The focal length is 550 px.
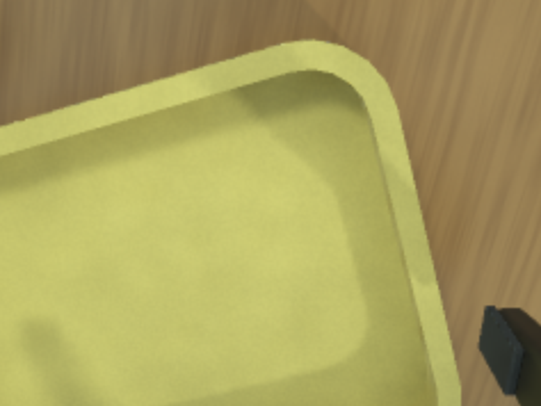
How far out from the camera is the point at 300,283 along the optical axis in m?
0.128

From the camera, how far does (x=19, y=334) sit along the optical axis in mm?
135

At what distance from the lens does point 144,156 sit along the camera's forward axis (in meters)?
0.120

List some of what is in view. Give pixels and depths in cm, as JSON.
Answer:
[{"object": "tray", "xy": [163, 295], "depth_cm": 13.0}]

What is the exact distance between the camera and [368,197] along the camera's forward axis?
0.398ft

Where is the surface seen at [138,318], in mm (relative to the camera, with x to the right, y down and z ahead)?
(-31, 27, 132)

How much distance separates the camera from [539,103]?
0.117 meters

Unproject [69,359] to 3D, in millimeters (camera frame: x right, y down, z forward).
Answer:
(-49, 38, 136)

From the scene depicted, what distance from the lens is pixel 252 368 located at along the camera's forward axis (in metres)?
0.135

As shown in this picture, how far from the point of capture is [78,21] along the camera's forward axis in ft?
0.377

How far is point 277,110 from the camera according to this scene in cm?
11.6
